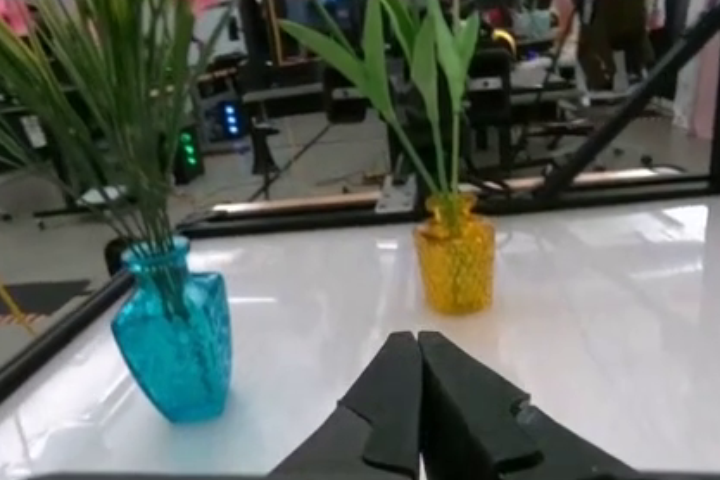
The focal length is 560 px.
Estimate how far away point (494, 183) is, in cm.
80.5
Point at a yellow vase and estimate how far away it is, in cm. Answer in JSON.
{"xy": [453, 239], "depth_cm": 49.5}
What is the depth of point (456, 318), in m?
0.504
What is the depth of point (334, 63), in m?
0.440
